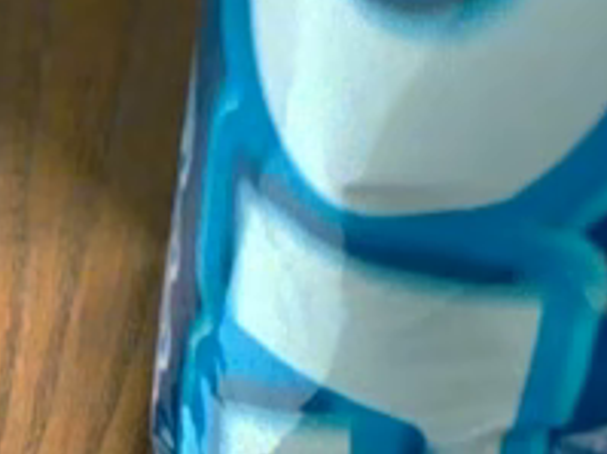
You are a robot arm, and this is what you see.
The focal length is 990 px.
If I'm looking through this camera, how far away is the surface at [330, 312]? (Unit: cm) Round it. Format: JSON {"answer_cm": 6}
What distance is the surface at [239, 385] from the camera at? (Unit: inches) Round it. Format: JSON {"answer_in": 3}
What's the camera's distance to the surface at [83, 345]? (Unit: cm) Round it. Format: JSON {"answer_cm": 13}
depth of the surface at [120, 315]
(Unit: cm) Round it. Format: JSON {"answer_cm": 12}
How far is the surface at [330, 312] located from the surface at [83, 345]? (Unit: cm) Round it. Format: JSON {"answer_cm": 8}
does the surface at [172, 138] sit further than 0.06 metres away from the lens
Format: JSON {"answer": true}
